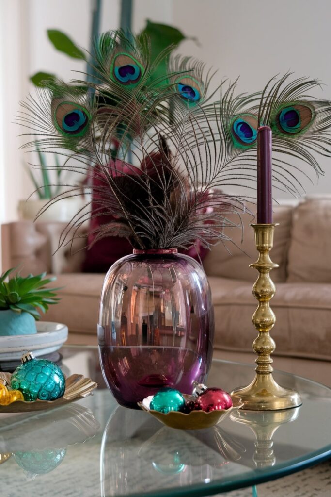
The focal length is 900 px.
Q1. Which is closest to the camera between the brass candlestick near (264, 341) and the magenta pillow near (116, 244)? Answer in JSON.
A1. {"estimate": "brass candlestick"}

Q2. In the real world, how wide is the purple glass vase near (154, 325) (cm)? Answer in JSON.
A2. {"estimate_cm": 17.1}

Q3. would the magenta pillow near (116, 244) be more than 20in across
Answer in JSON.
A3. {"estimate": false}

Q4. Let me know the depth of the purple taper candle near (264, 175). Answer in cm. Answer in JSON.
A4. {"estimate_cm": 135.0}

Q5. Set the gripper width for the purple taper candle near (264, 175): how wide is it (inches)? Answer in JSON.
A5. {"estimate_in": 0.8}

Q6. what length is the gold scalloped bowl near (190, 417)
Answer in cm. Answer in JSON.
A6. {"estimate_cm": 13.8}

